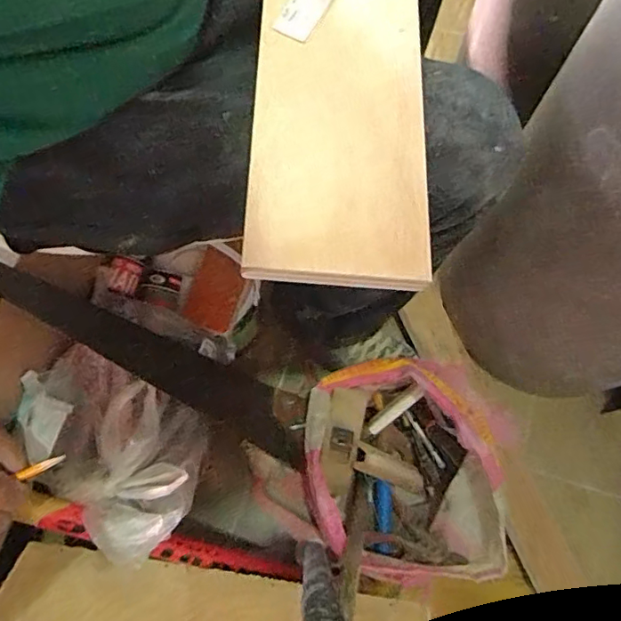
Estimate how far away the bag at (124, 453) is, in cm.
56.7
